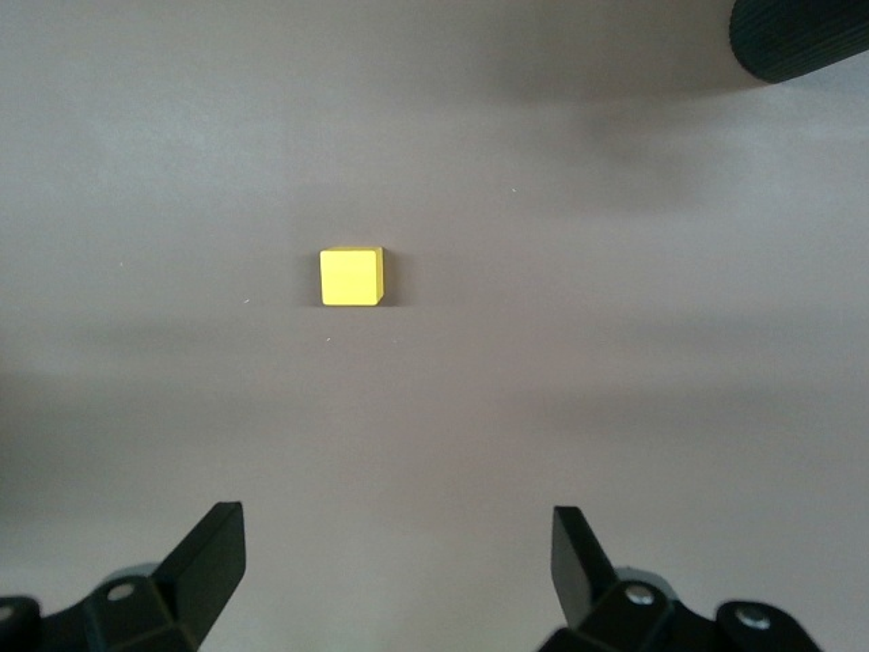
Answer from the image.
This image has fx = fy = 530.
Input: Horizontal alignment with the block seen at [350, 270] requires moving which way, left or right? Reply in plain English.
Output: Compared with the jaws, the block seen at [350, 270] is off to the left.
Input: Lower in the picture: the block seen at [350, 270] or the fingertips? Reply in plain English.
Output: In the picture, the fingertips appear lower than the block seen at [350, 270].
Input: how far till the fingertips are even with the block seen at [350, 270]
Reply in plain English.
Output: Looking down the gripper's axis, the fingertips are behind the block seen at [350, 270] by 31.7 cm.
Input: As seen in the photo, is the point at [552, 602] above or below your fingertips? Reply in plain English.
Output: The point at [552, 602] appears below the fingertips in the photo.
